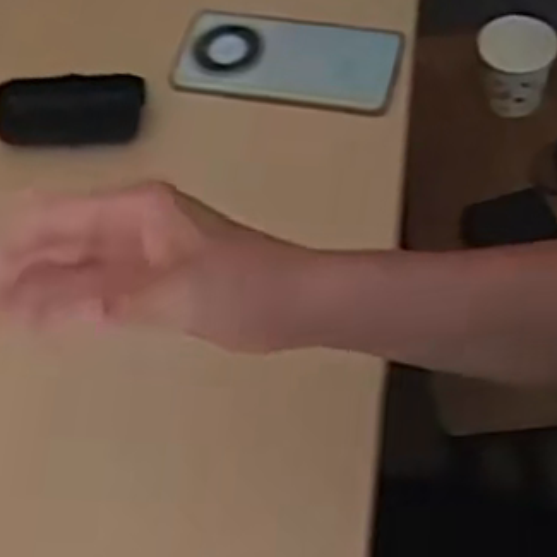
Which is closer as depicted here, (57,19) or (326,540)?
(326,540)

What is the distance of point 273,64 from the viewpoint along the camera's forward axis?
82.5cm

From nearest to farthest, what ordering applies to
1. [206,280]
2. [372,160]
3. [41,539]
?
[206,280] → [41,539] → [372,160]

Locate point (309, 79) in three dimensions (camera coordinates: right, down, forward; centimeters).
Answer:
(2.3, -14.9, 81.5)

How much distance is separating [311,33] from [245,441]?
384 mm

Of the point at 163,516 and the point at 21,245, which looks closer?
the point at 21,245

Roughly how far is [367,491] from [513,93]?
1.829 feet

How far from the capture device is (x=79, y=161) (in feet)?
2.64

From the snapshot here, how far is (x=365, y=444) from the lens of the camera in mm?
592

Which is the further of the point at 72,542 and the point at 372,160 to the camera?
the point at 372,160

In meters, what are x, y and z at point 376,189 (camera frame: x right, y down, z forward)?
(0.072, -0.066, 0.803)

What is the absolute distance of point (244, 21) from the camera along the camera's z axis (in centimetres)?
85.4

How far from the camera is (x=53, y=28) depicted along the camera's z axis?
0.88 meters

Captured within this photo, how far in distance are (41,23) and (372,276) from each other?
49.3cm

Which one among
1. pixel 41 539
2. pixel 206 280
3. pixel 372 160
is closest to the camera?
pixel 206 280

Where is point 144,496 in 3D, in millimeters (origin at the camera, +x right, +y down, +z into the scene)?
(-69, 112, 571)

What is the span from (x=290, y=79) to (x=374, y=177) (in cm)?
9.8

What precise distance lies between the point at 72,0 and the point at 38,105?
112mm

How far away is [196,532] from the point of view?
1.889 ft

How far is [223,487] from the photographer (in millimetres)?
580

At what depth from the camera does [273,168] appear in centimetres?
81.5

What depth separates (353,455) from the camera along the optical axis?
1.940 feet
